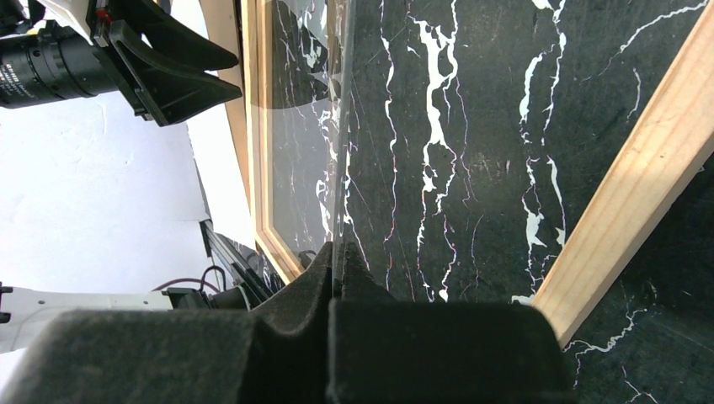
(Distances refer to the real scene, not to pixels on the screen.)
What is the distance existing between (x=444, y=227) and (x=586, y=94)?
9.9cm

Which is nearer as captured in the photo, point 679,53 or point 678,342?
point 679,53

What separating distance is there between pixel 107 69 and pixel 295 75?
16.1 centimetres

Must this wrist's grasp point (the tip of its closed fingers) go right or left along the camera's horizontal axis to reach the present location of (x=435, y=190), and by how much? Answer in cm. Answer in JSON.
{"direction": "right", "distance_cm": 5.2}

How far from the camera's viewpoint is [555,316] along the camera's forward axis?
0.144 metres

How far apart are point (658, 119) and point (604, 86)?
0.085ft

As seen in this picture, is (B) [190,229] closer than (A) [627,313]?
No

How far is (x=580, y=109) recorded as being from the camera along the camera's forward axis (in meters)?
0.134

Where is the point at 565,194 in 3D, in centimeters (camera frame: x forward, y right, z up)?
(14.6, 8.4, 0.5)

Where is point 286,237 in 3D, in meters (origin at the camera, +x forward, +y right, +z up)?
(0.423, -0.082, -0.037)

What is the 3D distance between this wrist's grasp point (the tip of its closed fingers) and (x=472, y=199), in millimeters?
79

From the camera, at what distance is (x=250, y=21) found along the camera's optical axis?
1.050 ft

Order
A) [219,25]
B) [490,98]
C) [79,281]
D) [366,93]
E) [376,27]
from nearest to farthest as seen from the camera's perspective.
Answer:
[490,98], [376,27], [366,93], [219,25], [79,281]

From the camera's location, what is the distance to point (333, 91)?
26.7cm

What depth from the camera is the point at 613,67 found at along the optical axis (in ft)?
0.402

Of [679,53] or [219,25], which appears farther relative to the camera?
[219,25]

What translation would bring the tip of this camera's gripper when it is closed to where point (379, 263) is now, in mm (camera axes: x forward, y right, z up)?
(125, 24, -25)

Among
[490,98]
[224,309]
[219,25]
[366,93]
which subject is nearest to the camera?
[490,98]

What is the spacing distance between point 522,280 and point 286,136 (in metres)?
0.255

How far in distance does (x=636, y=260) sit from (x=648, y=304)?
0.66 inches

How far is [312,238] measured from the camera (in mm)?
364

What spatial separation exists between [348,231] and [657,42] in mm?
227

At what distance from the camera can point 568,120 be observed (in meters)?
0.138

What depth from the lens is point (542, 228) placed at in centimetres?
15.8

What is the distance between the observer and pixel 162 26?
0.348 m

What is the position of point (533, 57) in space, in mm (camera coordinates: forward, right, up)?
(144, 70, 59)

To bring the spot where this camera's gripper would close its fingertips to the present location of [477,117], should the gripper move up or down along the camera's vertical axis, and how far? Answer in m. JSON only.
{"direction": "up", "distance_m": 0.059}
